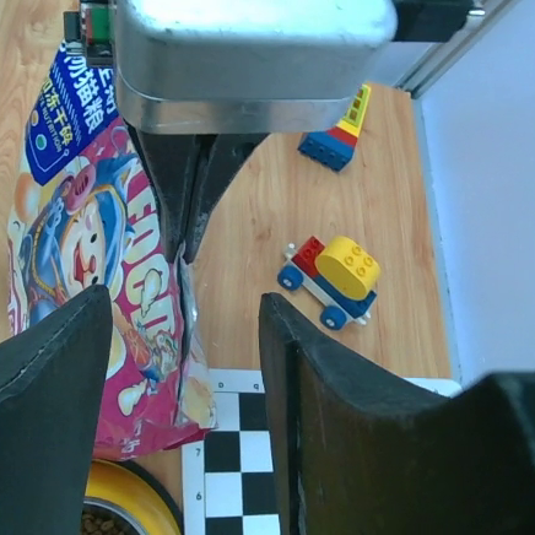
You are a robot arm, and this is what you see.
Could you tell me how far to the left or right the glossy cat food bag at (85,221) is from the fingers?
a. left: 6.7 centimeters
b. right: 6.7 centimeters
a
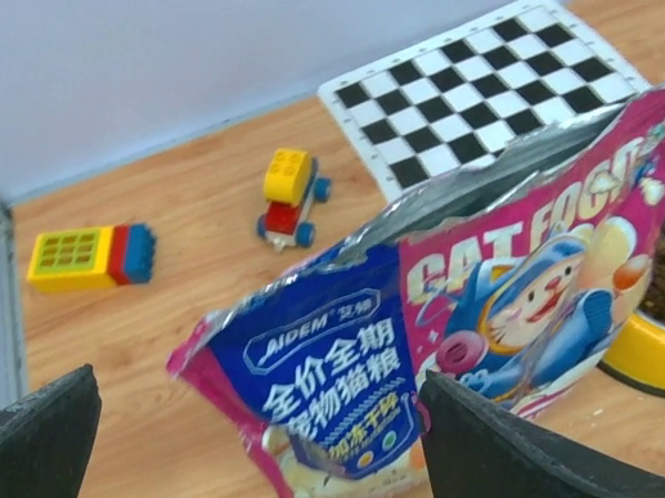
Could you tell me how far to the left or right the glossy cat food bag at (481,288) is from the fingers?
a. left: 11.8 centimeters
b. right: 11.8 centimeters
b
